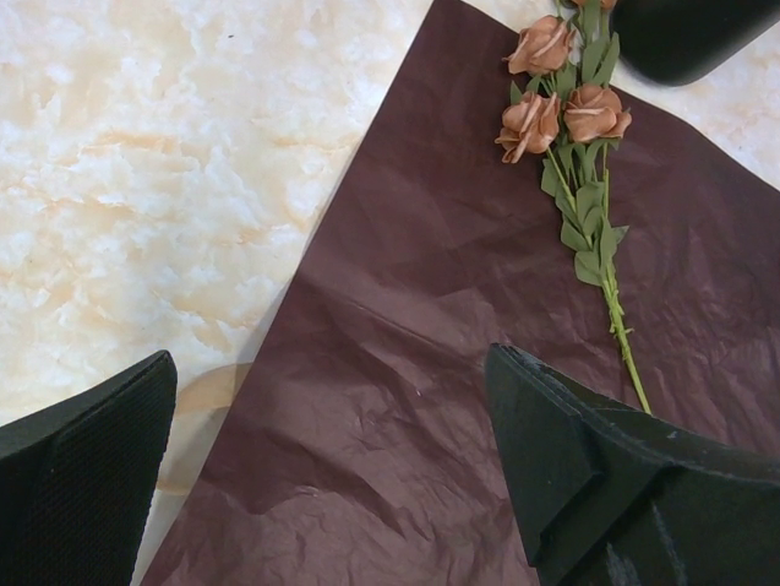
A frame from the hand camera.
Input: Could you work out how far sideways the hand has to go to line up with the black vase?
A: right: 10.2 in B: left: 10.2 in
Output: A
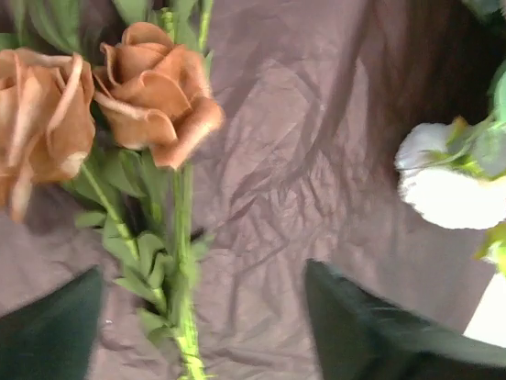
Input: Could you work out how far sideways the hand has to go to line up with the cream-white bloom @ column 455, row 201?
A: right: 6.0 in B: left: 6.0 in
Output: A
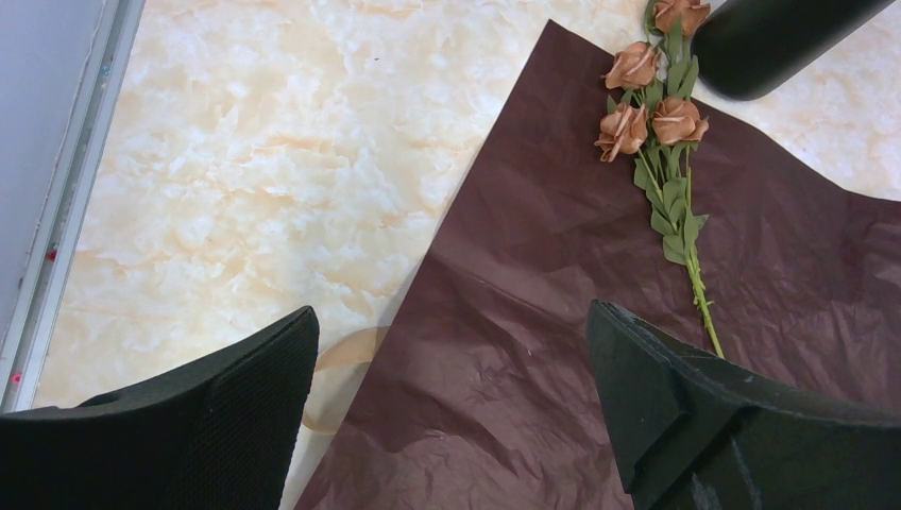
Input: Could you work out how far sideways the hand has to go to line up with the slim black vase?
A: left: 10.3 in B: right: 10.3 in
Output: B
